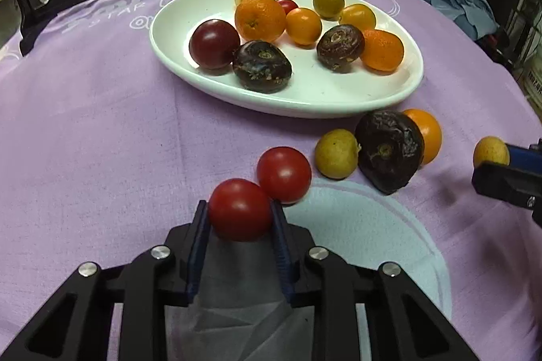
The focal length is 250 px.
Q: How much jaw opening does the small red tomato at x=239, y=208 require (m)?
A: around 0.03 m
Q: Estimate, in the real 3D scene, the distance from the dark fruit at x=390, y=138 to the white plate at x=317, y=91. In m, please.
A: around 0.07 m
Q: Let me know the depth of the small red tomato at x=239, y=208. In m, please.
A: around 0.10 m
